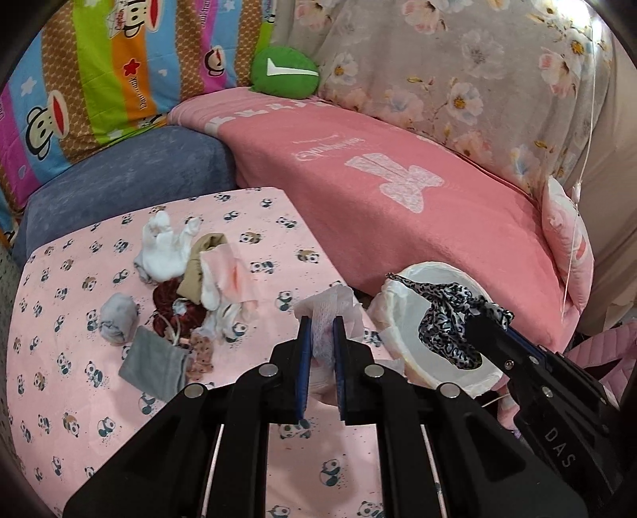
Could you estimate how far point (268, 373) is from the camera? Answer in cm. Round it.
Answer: 8cm
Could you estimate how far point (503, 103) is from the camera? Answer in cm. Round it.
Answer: 59cm
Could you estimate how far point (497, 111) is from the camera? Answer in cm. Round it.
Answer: 62cm
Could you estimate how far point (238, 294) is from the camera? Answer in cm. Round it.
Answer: 26cm
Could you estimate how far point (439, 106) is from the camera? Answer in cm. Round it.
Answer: 77cm
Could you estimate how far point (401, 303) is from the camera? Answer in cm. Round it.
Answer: 35cm
